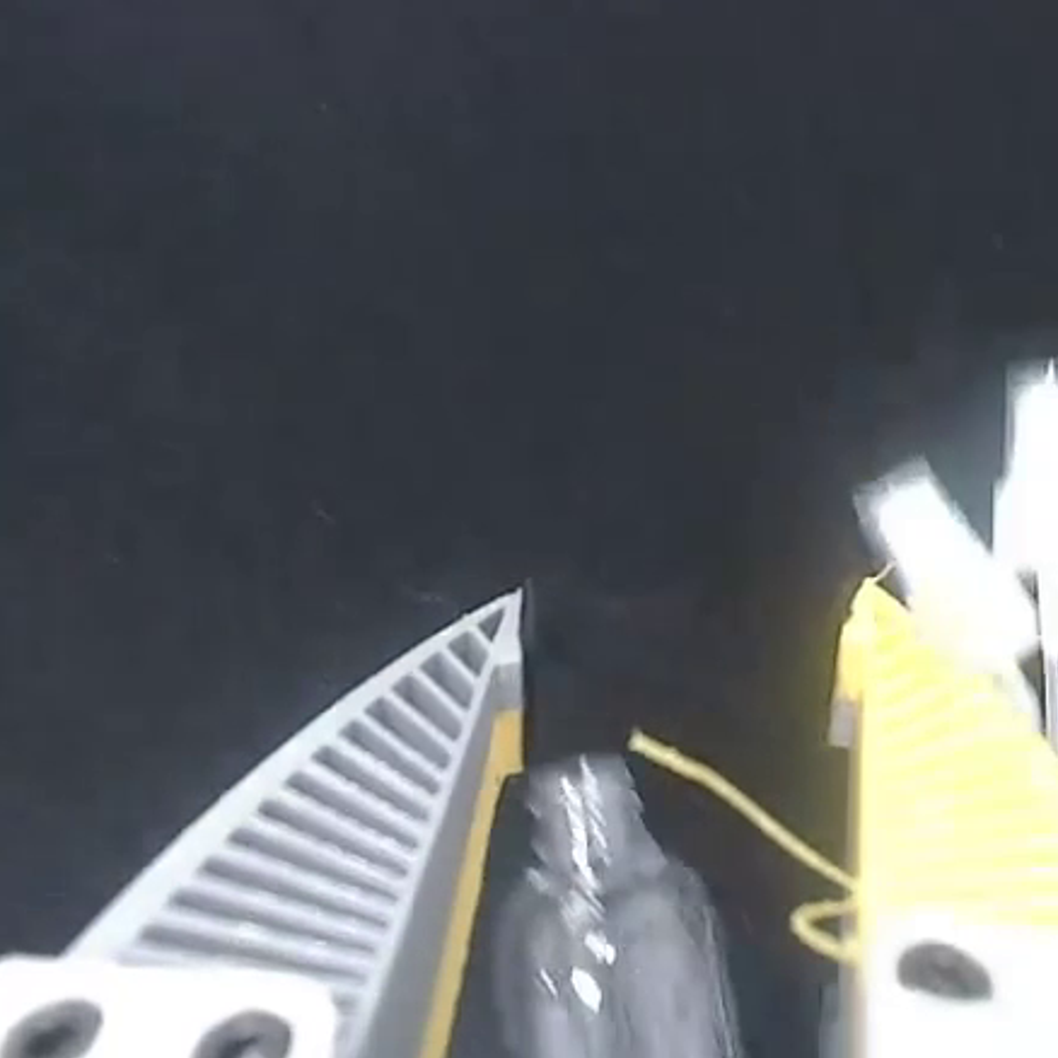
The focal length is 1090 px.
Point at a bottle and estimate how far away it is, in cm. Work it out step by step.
Position in the image: (612, 969)
Edges: (506, 908), (711, 908)
Apparent span = 711 - 506 = 205 px
Actual span ≈ 3.7 cm
Distance from the camera = focal length * actual span / apparent span = 1090 * 3.7 / 205 = 19.7 cm
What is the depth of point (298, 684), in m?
0.210
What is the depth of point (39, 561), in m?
0.205
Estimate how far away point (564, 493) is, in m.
0.222
